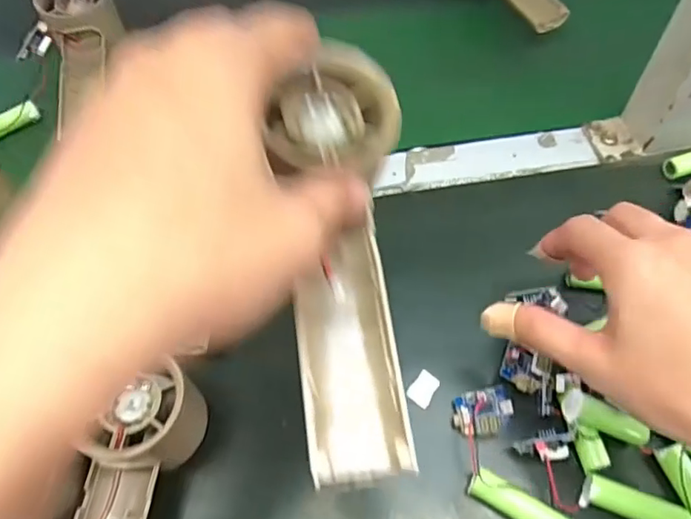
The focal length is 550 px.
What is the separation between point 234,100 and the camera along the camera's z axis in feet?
0.460

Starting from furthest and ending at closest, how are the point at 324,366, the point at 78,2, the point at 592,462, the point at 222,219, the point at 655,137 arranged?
the point at 78,2
the point at 655,137
the point at 592,462
the point at 324,366
the point at 222,219

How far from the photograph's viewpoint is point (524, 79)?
488 millimetres

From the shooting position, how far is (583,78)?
477 millimetres

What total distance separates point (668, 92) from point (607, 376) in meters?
0.229

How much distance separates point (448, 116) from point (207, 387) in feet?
1.028

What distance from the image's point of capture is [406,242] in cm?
39.2

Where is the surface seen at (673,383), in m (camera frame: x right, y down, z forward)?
(0.124, 0.047, 0.210)

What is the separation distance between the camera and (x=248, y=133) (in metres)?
0.142

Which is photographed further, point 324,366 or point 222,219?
point 324,366

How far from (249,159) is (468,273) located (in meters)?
0.279

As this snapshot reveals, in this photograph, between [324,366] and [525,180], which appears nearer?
[324,366]

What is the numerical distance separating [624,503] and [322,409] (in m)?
0.190

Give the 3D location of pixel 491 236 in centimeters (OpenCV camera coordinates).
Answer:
(10.4, -1.7, 39.5)

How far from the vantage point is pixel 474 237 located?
0.396m

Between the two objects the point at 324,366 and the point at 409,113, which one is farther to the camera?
the point at 409,113

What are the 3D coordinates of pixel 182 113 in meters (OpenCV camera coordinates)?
(-0.040, -0.036, 0.135)

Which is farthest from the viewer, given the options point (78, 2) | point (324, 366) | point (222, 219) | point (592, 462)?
point (78, 2)

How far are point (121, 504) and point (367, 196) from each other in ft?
0.640

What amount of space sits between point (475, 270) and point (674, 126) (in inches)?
6.45

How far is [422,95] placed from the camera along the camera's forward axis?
0.487m

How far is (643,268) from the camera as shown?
223 mm

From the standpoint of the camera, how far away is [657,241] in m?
0.229
